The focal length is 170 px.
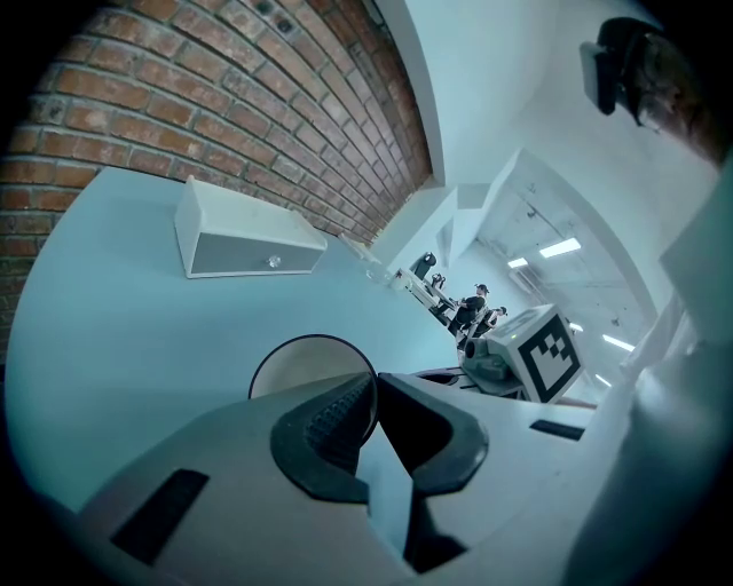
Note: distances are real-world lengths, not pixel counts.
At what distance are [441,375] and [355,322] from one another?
21.8 cm

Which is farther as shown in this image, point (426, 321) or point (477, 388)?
point (426, 321)

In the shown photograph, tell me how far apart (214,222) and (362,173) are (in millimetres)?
668

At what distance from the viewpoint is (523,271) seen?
3917 millimetres

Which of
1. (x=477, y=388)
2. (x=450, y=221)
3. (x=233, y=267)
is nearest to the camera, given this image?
(x=477, y=388)

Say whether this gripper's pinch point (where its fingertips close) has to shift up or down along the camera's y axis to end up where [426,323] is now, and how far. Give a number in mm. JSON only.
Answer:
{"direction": "down", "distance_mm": 89}

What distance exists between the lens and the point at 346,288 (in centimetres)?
44.4

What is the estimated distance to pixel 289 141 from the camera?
36.8cm

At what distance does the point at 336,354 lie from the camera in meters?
0.12

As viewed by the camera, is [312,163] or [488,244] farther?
[488,244]

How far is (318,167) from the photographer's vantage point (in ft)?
1.64

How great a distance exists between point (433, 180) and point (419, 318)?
0.90 m

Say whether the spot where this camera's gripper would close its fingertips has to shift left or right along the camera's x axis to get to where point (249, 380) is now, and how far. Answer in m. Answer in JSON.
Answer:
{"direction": "left", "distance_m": 0.122}

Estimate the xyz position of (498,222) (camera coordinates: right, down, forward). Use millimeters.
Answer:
(3151, -1657, 3464)

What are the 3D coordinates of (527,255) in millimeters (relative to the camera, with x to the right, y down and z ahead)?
(4106, -906, 3511)

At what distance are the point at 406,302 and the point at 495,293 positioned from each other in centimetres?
497.5

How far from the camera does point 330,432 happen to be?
0.07 meters

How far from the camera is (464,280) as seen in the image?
15.253 ft

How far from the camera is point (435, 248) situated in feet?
9.03

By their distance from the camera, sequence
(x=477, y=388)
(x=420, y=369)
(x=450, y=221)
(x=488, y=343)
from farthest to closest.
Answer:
(x=450, y=221), (x=420, y=369), (x=488, y=343), (x=477, y=388)

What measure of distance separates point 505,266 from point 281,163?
18.609ft

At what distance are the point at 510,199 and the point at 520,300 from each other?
3.06m

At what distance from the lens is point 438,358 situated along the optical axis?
1.636ft

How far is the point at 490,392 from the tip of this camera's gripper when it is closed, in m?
0.09

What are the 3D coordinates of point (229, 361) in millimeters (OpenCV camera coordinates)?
(-134, 68, 133)

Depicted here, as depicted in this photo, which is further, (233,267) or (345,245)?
(345,245)

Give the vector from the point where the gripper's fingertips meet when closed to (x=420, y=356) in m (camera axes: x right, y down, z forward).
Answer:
(0.129, 0.121, 0.320)
